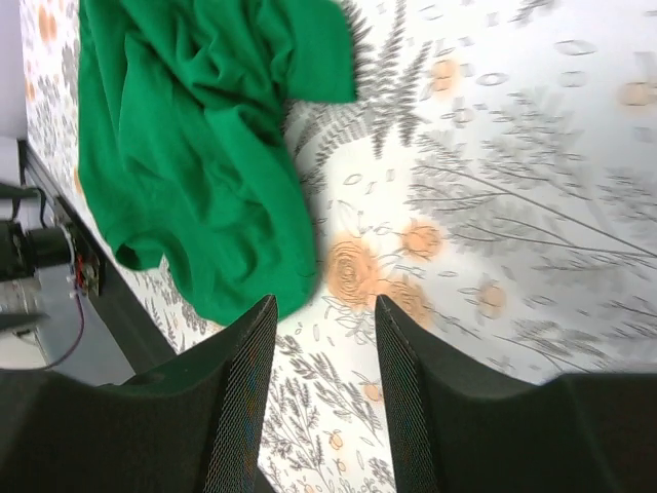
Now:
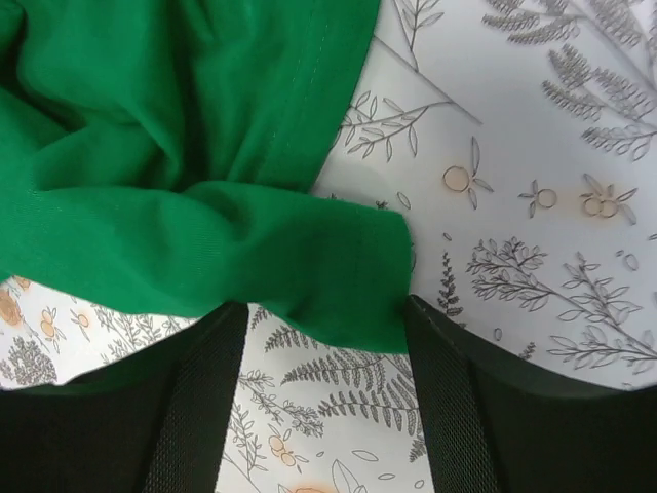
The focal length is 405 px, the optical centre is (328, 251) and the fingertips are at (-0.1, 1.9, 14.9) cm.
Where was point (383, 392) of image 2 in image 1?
[344, 114]
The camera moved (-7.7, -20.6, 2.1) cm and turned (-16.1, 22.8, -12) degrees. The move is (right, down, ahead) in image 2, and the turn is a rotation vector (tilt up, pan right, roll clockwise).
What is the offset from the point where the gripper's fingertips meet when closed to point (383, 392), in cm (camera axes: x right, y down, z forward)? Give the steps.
In image 1: (344, 114)
Lens distortion: small
With the camera's turn undone = (344, 114) rotated by (16.1, -22.8, 12) degrees = (215, -54)
Shift in y = -54 − 392 = -446 px
Pixels from centre = -54 − 251 = -305 px
Depth = (focal length × move down − pixels from centre × move ahead) ÷ shift = (405 × (-20.6) − (-305) × 2.1) ÷ (-446) = (-8343 − (-640.5)) ÷ (-446) = -7702.5 ÷ (-446) = 17.3 cm
Right of the camera = (x − centre x) × depth ÷ focal length = (383 − 328) × 17.3 ÷ 405 = 2.3 cm
Down from the camera = (y − centre y) × depth ÷ focal length = (392 − 251) × 17.3 ÷ 405 = 6.0 cm
From the fingertips = (right, down, depth) − fingertips = (2.3, 6.0, 17.3) − (-0.1, 1.9, 14.9) = (2.4, 4.1, 2.4) cm
Would closing now pinch that exact spot? no
